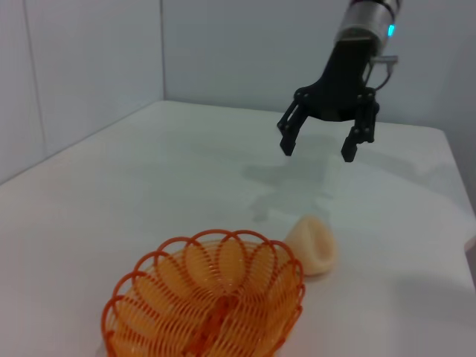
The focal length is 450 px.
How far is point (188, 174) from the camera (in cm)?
62.6
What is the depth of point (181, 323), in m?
0.343
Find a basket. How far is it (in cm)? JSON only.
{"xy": [205, 297], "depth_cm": 37.3}
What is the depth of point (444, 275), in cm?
43.7
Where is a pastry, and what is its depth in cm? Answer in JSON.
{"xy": [312, 244], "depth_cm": 41.7}
